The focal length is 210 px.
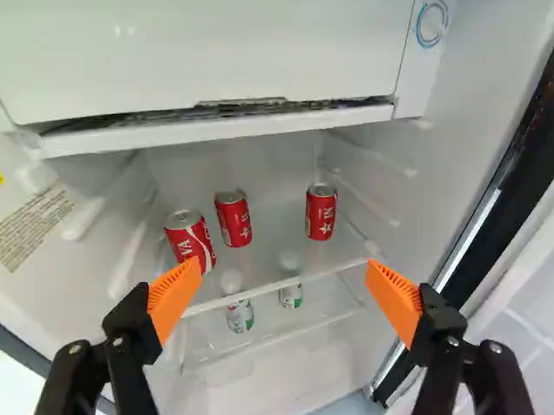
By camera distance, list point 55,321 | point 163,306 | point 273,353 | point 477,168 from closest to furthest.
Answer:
point 163,306
point 55,321
point 477,168
point 273,353

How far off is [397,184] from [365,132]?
0.109m

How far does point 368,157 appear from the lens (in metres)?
0.357

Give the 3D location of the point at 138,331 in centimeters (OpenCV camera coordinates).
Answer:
(-7.1, 6.4, 10.6)

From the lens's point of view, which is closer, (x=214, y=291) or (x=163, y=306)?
(x=163, y=306)

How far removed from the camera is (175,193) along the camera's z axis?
1.570 ft

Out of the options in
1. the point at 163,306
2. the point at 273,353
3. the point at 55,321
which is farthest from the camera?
the point at 273,353

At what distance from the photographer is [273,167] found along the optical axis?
20.75 inches

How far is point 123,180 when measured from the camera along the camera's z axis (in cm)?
31.4

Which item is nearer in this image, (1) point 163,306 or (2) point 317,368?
(1) point 163,306

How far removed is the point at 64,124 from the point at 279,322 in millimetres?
461

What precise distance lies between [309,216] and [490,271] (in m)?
0.258

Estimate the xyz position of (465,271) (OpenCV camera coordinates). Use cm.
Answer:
(24.0, 8.2, 24.6)

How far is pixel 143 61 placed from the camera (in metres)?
0.155

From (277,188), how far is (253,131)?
0.342 metres

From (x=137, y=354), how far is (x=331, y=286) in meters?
0.476

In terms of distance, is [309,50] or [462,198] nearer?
[309,50]

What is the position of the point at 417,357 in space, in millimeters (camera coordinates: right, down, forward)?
(78, 83, 106)

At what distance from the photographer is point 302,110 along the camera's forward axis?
221mm

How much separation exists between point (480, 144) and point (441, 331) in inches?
7.79

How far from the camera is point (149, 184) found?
1.349ft

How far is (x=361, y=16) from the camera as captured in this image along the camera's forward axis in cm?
18.0

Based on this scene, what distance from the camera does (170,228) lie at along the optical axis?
0.995ft
